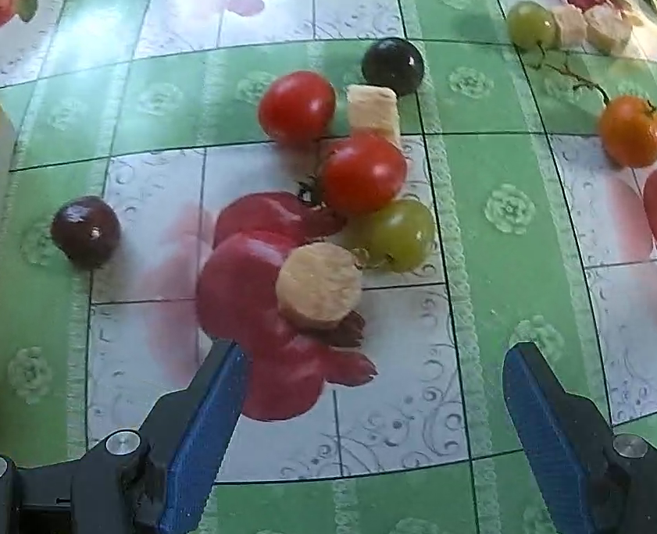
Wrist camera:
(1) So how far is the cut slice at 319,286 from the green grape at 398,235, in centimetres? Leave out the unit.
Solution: 3.3
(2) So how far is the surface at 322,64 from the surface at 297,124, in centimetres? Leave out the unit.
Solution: 5.3
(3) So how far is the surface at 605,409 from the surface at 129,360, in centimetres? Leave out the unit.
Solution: 18.7
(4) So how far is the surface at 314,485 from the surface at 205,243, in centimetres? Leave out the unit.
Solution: 10.0
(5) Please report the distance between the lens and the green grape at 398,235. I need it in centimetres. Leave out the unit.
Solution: 16.9
